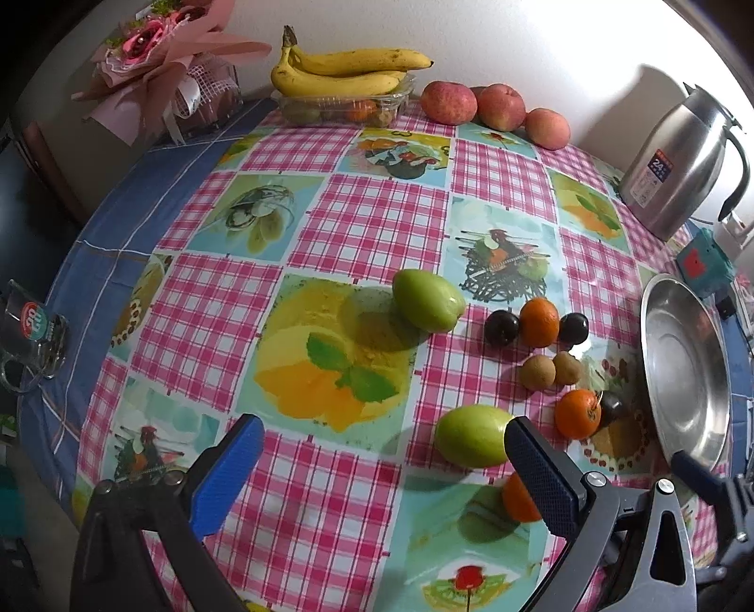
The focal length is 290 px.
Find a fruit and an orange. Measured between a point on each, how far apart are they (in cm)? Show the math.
Fruit: at (428, 300), depth ≈ 17.9 cm
Orange: at (577, 411), depth ≈ 15.6 cm
Gap across the image ≈ 12.5 cm
Depth gap = 17.9 − 15.6 = 2.3 cm
Total distance = √(gap across the image² + depth gap²) = √(12.5² + 2.3²) = 12.7 cm
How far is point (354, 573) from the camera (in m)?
0.14
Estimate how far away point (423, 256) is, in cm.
23.3
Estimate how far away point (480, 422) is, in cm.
14.9
